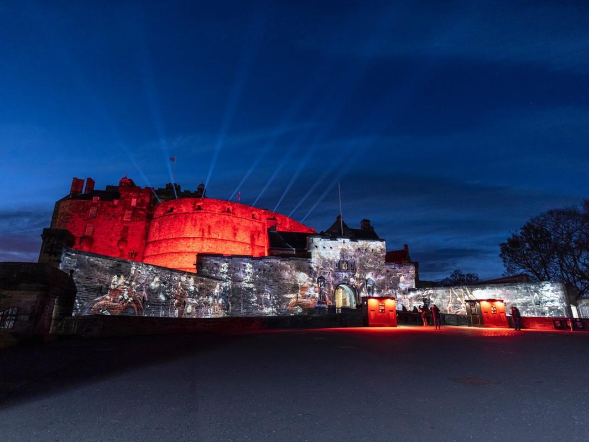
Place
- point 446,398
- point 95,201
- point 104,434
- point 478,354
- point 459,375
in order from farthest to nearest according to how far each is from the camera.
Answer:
point 95,201 → point 478,354 → point 459,375 → point 446,398 → point 104,434

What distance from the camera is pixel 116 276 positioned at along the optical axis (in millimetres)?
16743

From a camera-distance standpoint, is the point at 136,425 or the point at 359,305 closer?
the point at 136,425

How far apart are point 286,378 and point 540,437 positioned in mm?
3023

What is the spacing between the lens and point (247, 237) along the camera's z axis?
1555 inches

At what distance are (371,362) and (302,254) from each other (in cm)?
2650

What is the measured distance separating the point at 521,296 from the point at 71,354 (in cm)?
2874

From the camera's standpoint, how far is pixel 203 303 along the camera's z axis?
22423 mm

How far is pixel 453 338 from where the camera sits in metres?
10.7

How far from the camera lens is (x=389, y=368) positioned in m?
5.54

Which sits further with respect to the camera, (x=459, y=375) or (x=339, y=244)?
(x=339, y=244)

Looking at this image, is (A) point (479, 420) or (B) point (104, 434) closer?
(B) point (104, 434)

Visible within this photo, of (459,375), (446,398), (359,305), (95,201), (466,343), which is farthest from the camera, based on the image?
(95,201)

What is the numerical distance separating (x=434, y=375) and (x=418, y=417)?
202cm

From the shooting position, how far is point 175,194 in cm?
4577

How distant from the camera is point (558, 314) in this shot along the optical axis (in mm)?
23008

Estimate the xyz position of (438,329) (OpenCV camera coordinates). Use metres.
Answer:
(7.34, 5.57, 16.38)

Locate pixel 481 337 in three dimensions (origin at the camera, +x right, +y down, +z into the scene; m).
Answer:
(6.59, 4.14, 11.35)

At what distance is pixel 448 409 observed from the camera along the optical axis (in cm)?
348

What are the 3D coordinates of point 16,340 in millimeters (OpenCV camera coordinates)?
(-6193, 2664, 6838)

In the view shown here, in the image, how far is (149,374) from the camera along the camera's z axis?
472cm

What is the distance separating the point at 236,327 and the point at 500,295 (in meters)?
21.9

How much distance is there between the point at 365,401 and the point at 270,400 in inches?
43.9
